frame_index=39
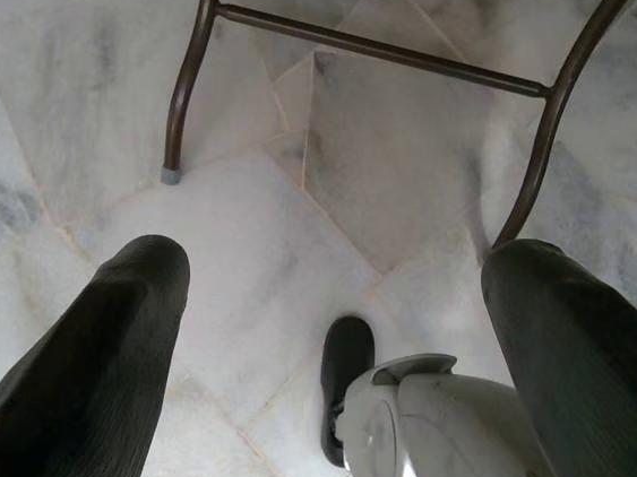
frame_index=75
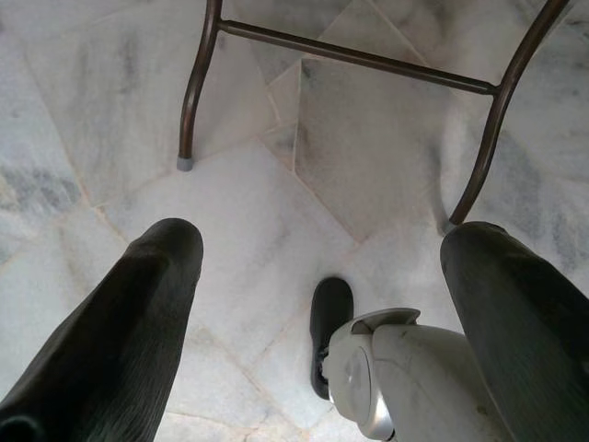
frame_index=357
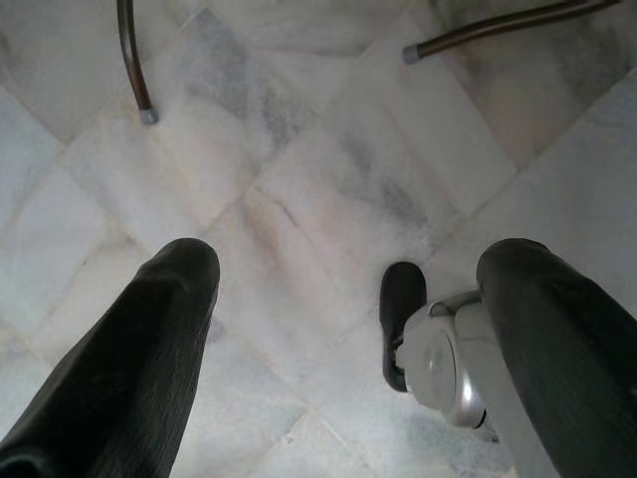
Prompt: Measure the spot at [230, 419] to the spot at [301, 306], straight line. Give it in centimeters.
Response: 20.8 centimetres

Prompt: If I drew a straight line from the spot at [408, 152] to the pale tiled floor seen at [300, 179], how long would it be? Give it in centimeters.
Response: 17.0 centimetres

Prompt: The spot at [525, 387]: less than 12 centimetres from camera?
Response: yes

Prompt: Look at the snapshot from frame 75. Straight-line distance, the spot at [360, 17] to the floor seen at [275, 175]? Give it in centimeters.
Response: 32.0 centimetres

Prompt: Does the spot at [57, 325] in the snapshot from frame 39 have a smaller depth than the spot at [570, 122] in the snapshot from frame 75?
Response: yes

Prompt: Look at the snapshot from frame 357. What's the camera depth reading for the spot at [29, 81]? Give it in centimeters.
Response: 65.2 centimetres

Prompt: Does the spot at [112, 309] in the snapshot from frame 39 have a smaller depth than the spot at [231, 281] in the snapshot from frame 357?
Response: yes

